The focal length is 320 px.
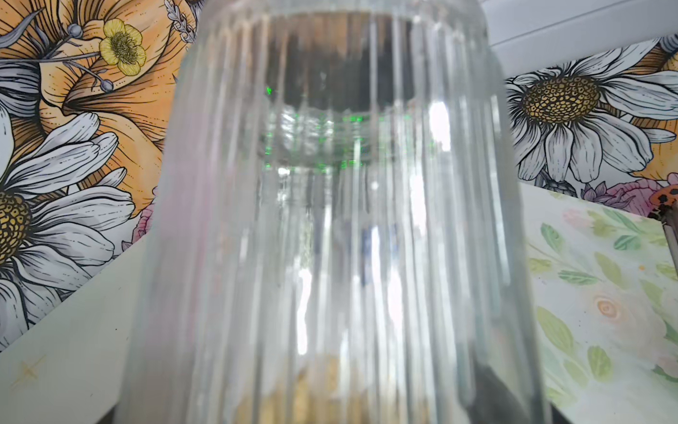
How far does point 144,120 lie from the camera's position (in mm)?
459

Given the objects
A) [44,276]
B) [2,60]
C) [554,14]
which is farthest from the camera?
[44,276]

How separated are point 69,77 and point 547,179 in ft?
2.499

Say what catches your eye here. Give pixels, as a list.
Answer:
- glass (334, 197)

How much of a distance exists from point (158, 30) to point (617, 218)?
2.444ft

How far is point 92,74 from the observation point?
0.378 m

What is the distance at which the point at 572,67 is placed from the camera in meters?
0.496

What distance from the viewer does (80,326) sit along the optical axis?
410 mm

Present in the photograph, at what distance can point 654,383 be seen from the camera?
1.185 ft

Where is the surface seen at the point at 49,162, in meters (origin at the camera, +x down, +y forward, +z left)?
(-0.056, 0.373, 0.342)

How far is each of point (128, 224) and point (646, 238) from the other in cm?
77.9

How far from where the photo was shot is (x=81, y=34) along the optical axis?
1.164 feet

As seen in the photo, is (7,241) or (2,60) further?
(7,241)

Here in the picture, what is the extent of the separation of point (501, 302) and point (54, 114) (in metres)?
0.485

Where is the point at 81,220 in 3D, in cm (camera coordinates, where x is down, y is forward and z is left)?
(0.9, 42.9, 34.3)

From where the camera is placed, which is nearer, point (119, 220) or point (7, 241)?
point (7, 241)

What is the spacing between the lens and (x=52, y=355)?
15.21 inches

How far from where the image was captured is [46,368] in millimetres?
377
